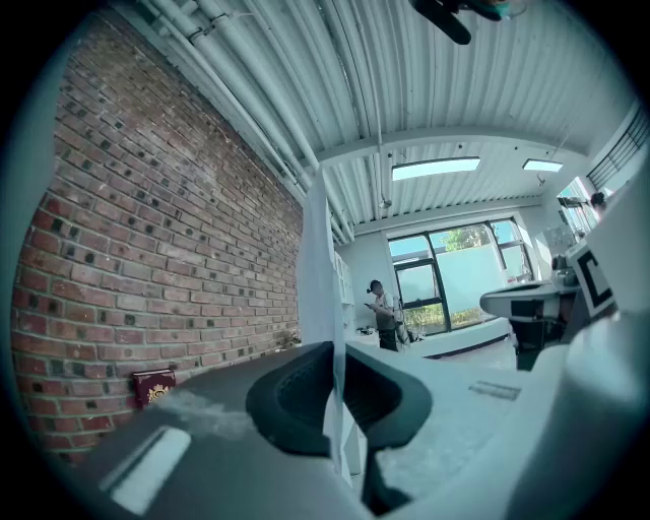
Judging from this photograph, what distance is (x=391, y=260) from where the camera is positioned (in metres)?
2.852

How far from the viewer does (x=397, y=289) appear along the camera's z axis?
2662 millimetres

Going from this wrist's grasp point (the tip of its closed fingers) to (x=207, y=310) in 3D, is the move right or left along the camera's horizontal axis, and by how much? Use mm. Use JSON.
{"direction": "left", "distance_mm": 588}

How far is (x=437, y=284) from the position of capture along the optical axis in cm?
274.1

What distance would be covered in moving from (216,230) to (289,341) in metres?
0.996

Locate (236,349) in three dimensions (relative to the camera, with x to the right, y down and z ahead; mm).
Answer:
(-506, 471, 690)

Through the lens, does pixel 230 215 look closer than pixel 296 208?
Yes

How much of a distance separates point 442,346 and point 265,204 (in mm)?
3387

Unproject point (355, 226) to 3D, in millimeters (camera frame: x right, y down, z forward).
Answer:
(566, -772, 3176)

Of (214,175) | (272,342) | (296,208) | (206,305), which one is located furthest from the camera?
(296,208)

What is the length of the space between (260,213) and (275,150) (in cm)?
61.3

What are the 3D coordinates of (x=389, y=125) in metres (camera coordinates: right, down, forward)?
(0.639, -1.469, 1.237)

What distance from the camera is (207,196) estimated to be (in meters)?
0.680

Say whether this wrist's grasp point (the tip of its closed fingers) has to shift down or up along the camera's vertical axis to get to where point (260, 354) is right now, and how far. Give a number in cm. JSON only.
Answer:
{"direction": "down", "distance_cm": 53.3}

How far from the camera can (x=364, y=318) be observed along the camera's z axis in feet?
8.602

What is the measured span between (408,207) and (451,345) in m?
2.737

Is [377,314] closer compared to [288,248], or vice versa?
[288,248]

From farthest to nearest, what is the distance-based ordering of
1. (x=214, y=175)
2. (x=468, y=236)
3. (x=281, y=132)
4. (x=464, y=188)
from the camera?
1. (x=468, y=236)
2. (x=464, y=188)
3. (x=281, y=132)
4. (x=214, y=175)

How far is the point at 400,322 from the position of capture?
2.154 meters

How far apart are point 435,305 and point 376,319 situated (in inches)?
55.84

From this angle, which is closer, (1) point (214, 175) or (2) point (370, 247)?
(1) point (214, 175)

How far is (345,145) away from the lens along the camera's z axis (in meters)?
1.452

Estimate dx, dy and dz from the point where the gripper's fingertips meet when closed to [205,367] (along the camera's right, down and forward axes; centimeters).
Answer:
(-56.9, 42.0, 39.0)

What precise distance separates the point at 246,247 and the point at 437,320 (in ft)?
11.187

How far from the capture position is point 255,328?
2.841 ft

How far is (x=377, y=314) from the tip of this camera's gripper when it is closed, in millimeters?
2486

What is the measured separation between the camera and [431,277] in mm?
2829
